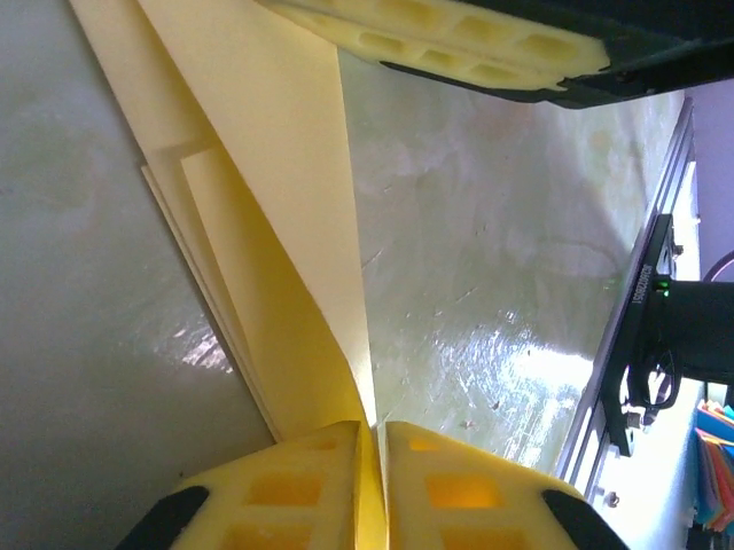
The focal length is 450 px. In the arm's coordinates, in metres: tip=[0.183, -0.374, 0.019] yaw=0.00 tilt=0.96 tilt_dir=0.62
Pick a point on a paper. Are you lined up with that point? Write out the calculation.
Paper: at (287, 172)
Spot straight below the gripper: (345, 407)
Error right in the image: about -0.017 m
Error up in the image: about 0.049 m
Image right, in the arm's axes = (cos(yaw), sin(yaw)) = (cos(0.00), sin(0.00)) = (1.000, 0.000)
Image up, in the arm's axes = (-sin(yaw), cos(yaw)) = (0.000, 1.000)
Move = error right * image right + error up * image up = -0.017 * (1.000, 0.000) + 0.049 * (0.000, 1.000) = (-0.017, 0.049) m
Goal = tip + move = (0.183, -0.374) + (-0.017, 0.049) = (0.166, -0.325) m
Length of the move = sqrt((-0.017)^2 + 0.049^2) = 0.052 m
Lined up (within 0.02 m)? 0.052 >= 0.02, so no
